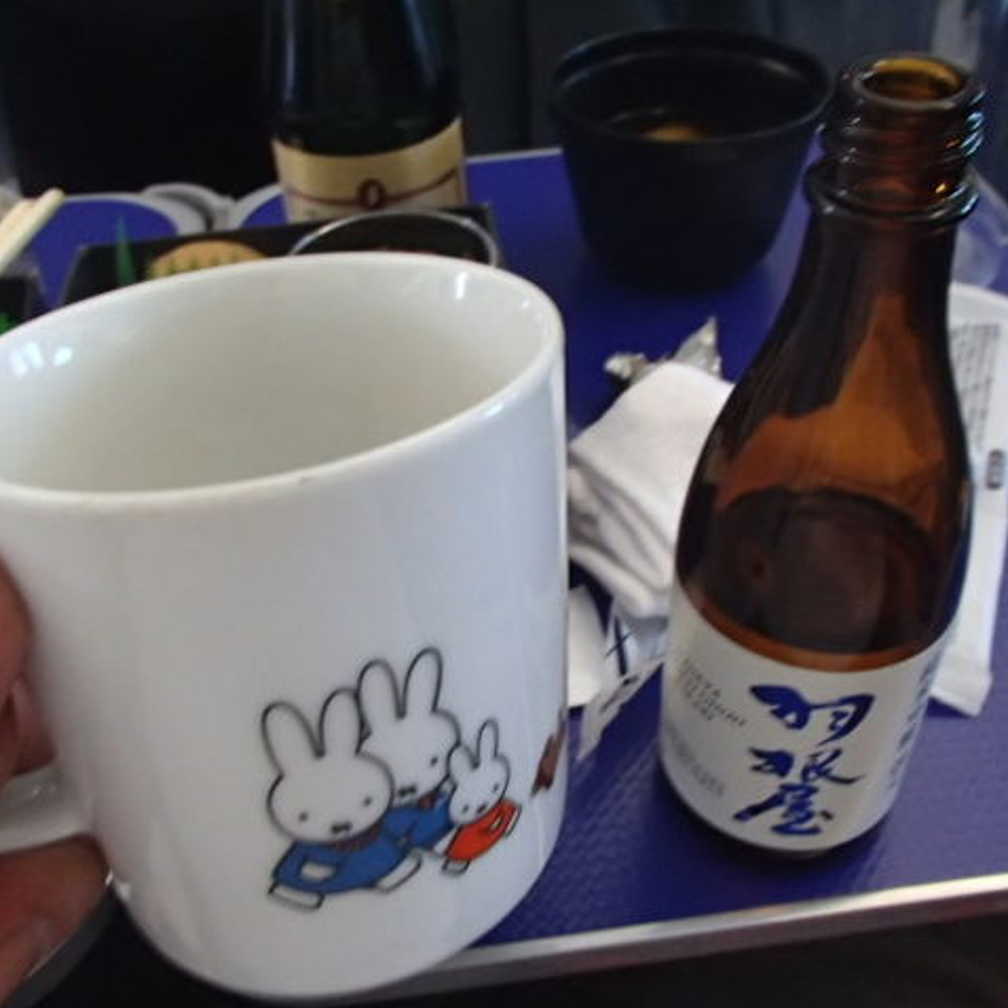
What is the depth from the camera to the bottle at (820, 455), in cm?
20.1
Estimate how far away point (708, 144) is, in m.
0.374
